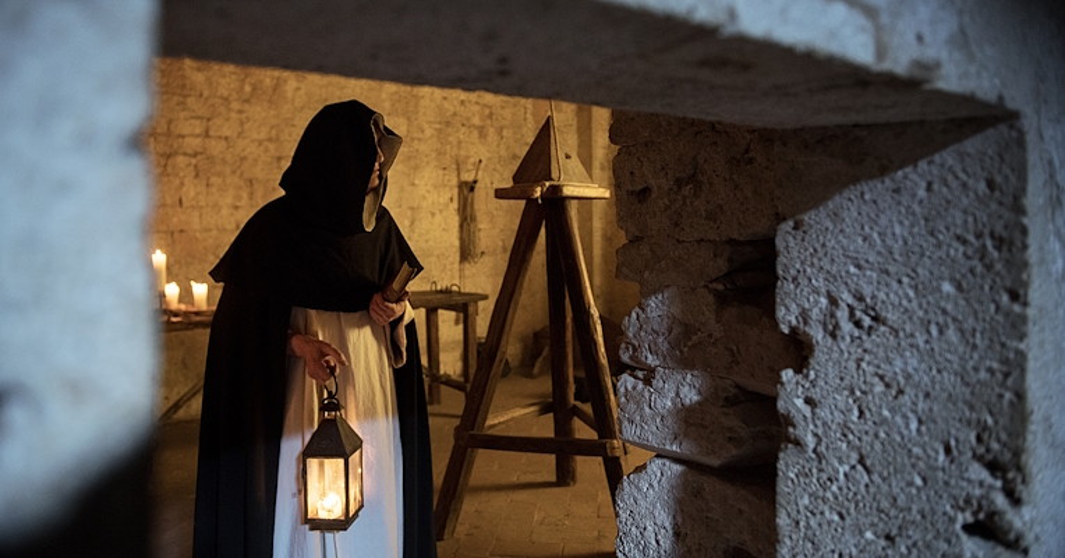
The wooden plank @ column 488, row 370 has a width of 9 cm.
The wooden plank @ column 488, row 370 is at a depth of 368 cm.
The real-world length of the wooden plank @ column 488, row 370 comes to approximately 130 cm.
